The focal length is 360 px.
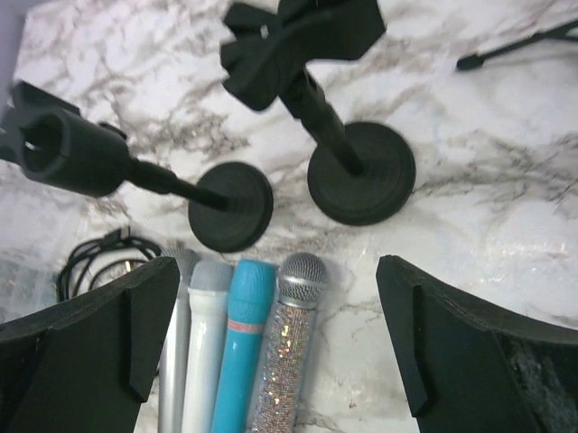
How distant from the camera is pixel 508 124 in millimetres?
322

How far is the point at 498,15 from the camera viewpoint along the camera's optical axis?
343 millimetres

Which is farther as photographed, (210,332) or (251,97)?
(210,332)

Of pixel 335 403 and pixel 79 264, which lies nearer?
pixel 335 403

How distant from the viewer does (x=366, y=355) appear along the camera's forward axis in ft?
1.100

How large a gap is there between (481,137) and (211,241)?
0.980 ft

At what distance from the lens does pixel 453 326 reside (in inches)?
3.19

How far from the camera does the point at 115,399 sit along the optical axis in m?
0.096

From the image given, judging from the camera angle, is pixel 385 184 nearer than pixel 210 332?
Yes

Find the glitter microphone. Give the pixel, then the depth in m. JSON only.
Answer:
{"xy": [289, 361], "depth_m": 0.334}

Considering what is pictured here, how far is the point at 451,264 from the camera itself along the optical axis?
0.320 m

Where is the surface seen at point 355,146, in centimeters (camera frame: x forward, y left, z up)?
(36.0, -6.5, 7.3)

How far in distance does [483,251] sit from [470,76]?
171 millimetres

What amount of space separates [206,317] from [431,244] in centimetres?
23.6

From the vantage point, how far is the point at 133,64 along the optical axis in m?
0.545

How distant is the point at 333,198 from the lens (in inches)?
14.24

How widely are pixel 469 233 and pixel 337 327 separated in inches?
6.02

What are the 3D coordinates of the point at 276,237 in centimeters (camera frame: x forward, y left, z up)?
(39.5, 1.6, -2.1)
